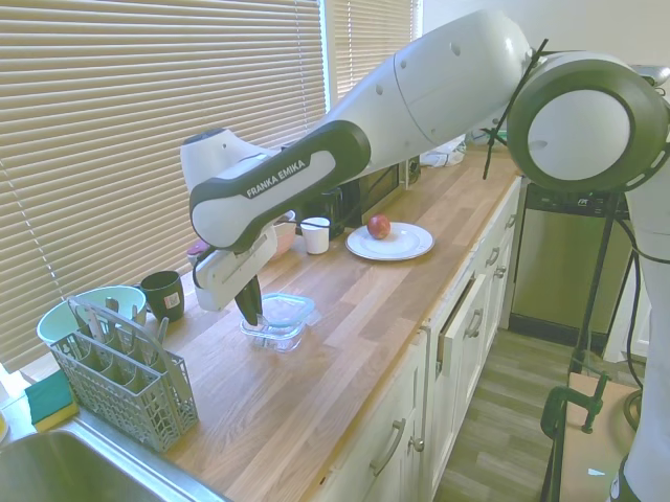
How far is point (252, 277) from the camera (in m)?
0.734
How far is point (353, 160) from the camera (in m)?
0.429
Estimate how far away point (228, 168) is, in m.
0.590
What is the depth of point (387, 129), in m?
0.426
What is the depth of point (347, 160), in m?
0.429
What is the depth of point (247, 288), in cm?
72.2
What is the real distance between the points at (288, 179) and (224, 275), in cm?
26.2
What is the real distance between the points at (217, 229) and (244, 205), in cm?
4.9
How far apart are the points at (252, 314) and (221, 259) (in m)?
0.151
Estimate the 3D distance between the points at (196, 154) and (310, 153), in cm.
21.9
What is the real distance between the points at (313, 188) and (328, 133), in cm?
6.2
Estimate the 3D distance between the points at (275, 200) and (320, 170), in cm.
6.6
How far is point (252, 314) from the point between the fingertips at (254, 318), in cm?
2.7
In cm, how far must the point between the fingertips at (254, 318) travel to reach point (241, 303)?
5.1
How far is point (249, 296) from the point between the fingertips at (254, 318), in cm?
6.4
